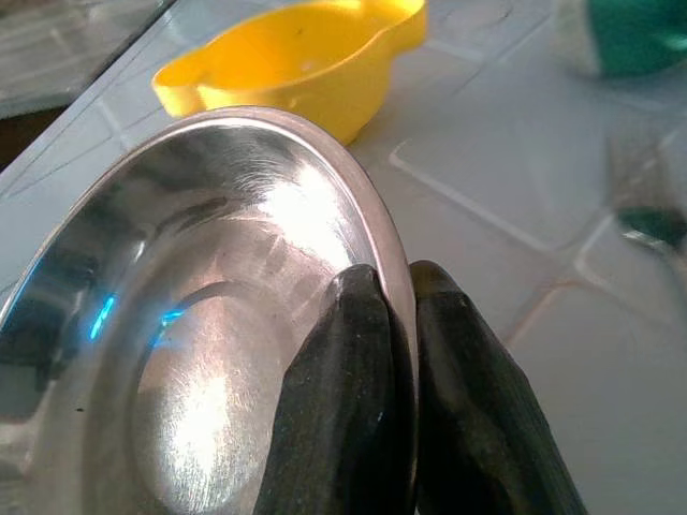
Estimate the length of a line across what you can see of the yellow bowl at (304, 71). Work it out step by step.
Real size ≈ 11.8 cm
Endpoints: (159, 71), (389, 71)
Size in the image = 389 − 159 = 230 px
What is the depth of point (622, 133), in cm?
19.3
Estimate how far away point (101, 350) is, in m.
0.16
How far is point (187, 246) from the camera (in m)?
0.17
